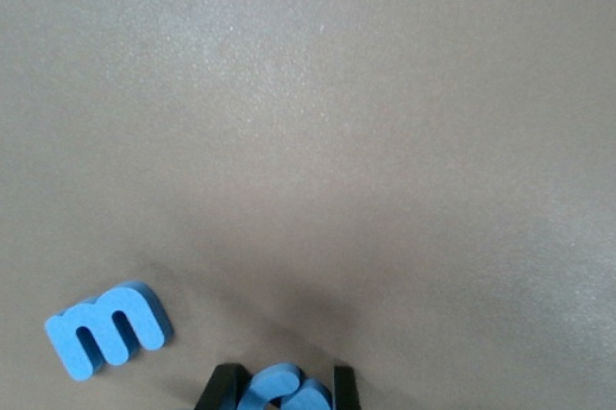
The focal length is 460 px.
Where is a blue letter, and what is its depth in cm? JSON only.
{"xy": [101, 328], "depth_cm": 15.1}
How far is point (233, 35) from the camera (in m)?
0.143
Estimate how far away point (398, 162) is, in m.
0.146
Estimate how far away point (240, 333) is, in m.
0.157
